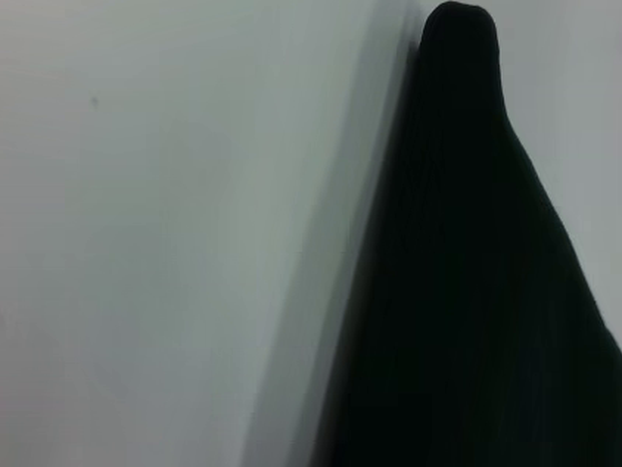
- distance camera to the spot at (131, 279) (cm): 16.9
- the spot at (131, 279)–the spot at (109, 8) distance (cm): 5.2
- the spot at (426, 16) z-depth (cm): 34.1
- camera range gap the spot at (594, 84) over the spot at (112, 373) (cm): 49.1
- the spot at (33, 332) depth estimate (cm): 14.4
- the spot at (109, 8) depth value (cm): 17.1
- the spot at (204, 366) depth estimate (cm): 18.7
